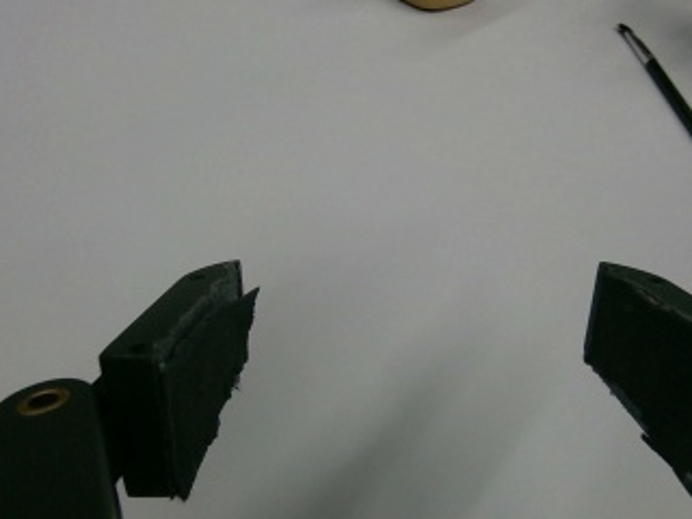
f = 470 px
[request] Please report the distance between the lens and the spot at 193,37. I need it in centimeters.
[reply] 30.1
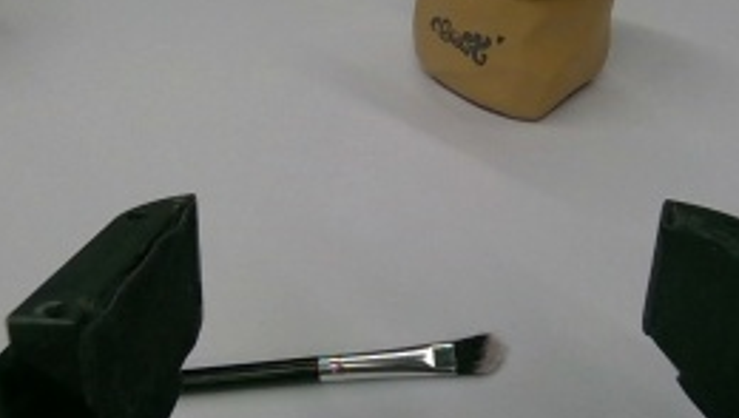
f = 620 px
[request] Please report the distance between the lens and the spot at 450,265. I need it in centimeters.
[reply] 21.3
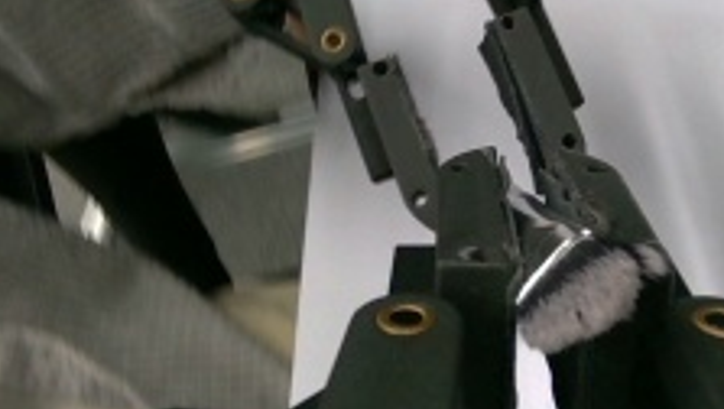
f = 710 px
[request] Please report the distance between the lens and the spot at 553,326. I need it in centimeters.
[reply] 7.1
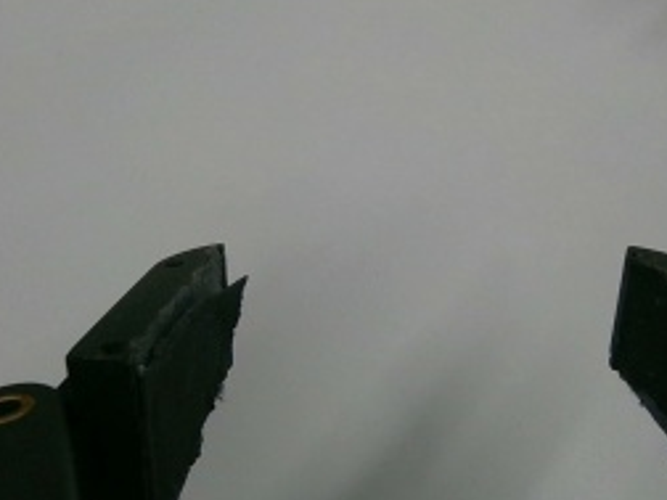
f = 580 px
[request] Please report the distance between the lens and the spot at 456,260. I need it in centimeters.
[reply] 20.6
